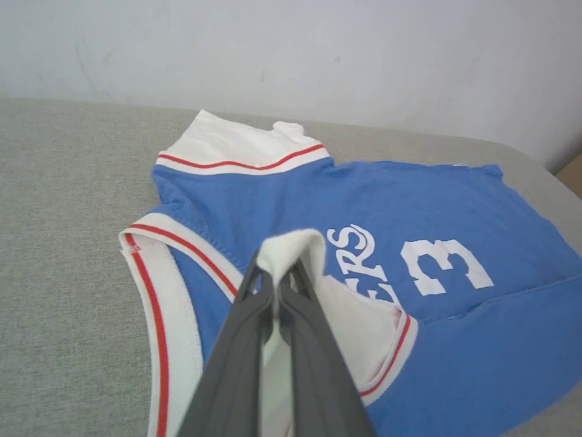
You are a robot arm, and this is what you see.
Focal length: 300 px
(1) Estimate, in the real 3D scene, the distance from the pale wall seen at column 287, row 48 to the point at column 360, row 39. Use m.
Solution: 0.125 meters.
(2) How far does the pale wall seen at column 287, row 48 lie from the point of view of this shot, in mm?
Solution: 469 millimeters.
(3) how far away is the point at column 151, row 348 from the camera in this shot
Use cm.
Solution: 16.9 centimeters.
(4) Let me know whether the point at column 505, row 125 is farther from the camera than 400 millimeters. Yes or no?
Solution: Yes.
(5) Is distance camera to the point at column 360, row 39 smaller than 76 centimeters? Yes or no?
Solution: Yes.
